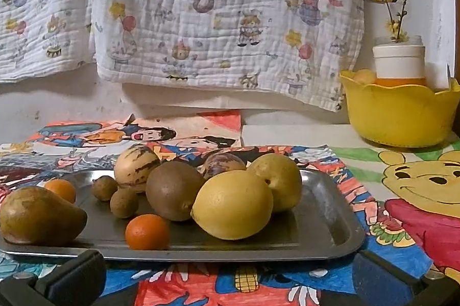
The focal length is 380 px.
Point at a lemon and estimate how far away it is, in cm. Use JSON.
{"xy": [234, 205], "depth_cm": 28.3}
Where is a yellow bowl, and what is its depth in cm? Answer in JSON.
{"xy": [410, 117], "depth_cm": 48.4}
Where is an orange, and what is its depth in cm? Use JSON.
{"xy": [146, 232], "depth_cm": 27.3}
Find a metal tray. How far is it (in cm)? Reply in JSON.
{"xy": [322, 228], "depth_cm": 31.4}
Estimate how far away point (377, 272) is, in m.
0.107
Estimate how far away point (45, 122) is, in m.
0.719
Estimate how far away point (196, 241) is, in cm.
30.3
